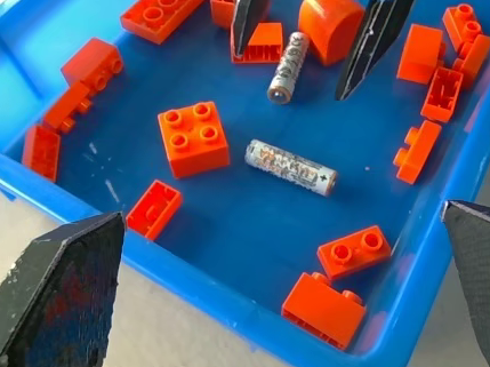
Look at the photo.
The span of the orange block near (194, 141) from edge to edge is three centimetres.
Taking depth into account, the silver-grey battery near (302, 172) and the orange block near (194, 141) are five centimetres apart.
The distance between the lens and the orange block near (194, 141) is twenty-two centimetres.
